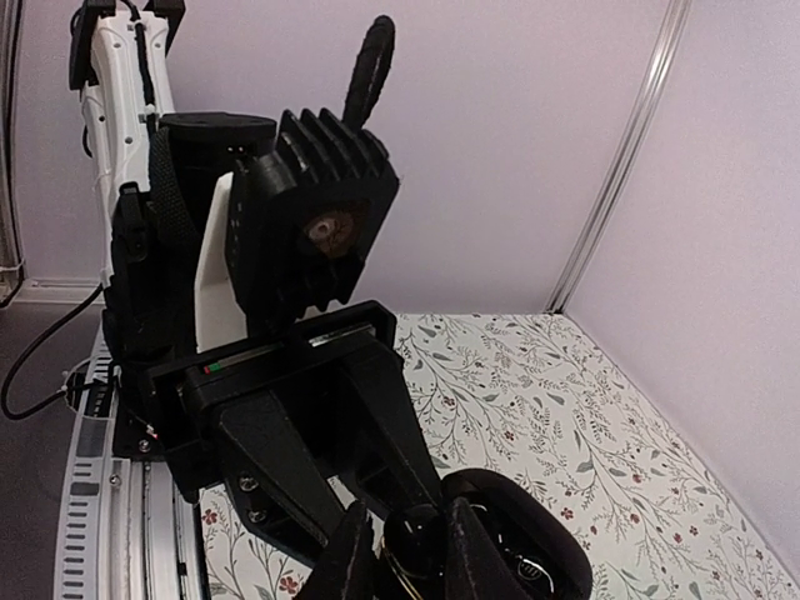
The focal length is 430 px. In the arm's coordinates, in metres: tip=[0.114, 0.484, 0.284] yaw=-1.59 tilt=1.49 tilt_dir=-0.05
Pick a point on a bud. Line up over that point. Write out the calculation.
Bud: at (419, 544)
Spot straight below the gripper: (399, 529)
Offset right in the picture ≈ 0.005 m
Offset up in the picture ≈ -0.004 m
Picture right, in the arm's axes = (cos(yaw), sin(yaw)) = (cos(-1.59), sin(-1.59)) = (-0.019, -1.000)
Picture up, in the arm's axes = (-sin(yaw), cos(yaw)) = (1.000, -0.019)
Move = offset right * picture right + offset up * picture up = 0.005 * (-0.019, -1.000) + (-0.004) * (1.000, -0.019) = (-0.004, -0.005) m
New position = tip + move = (0.114, 0.484) + (-0.004, -0.005) = (0.110, 0.479) m
Length of the move = sqrt((-0.004)^2 + (-0.005)^2) = 0.006 m
Lined up before the move (within 0.02 m)? 0.006 < 0.02, so yes
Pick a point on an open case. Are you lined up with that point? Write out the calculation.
Open case: at (531, 550)
Spot straight below the gripper: (399, 529)
Offset right in the picture ≈ 0.032 m
Offset up in the picture ≈ -0.008 m
Picture right, in the arm's axes = (cos(yaw), sin(yaw)) = (cos(-1.59), sin(-1.59)) = (-0.019, -1.000)
Picture up, in the arm's axes = (-sin(yaw), cos(yaw)) = (1.000, -0.019)
Move = offset right * picture right + offset up * picture up = 0.032 * (-0.019, -1.000) + (-0.008) * (1.000, -0.019) = (-0.009, -0.032) m
New position = tip + move = (0.114, 0.484) + (-0.009, -0.032) = (0.105, 0.452) m
Length of the move = sqrt((-0.009)^2 + (-0.032)^2) = 0.033 m
Lined up (within 0.02 m)? 0.033 >= 0.02, so no
